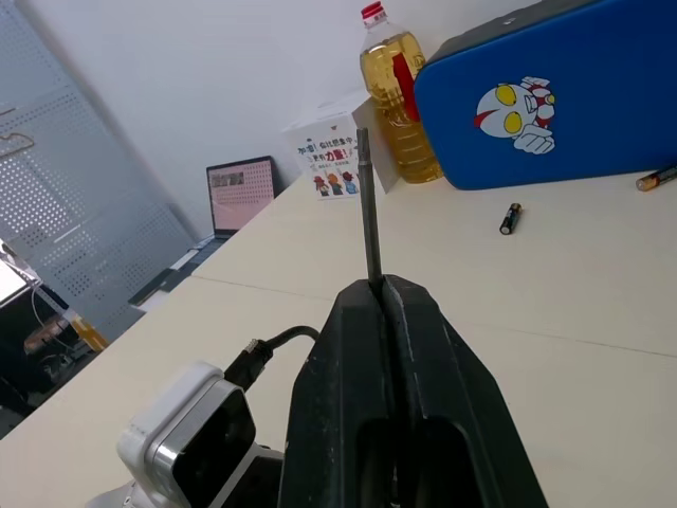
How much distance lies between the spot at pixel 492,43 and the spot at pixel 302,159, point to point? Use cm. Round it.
39 centimetres

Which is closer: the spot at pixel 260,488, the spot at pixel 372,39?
the spot at pixel 260,488

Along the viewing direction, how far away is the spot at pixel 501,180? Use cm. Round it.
54 centimetres

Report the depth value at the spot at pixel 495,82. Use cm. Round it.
48 centimetres

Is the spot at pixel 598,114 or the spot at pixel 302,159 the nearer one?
the spot at pixel 598,114

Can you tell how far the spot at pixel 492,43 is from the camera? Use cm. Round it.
46 centimetres

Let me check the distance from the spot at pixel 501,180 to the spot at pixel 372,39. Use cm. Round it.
28 centimetres

